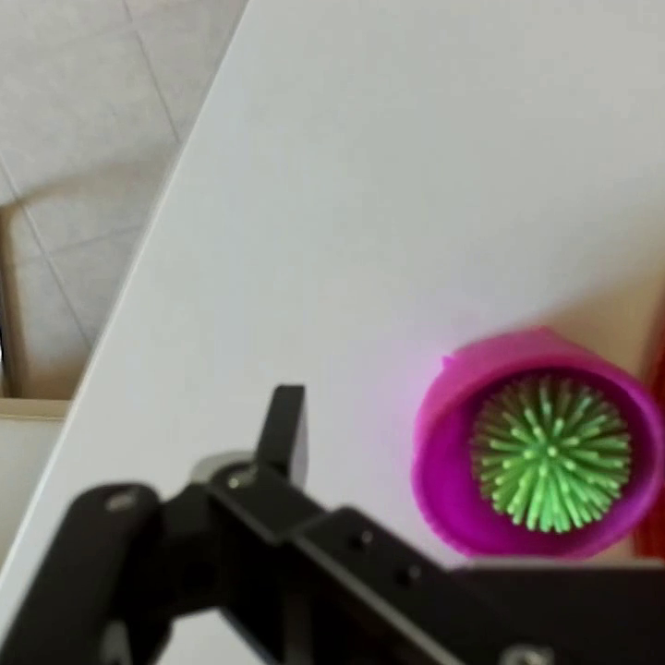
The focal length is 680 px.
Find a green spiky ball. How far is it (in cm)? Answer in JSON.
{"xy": [552, 451], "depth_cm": 15.8}
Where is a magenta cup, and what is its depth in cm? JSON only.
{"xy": [507, 356], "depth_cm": 15.6}
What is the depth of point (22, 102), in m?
0.871
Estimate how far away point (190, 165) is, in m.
0.160
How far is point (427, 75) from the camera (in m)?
0.151
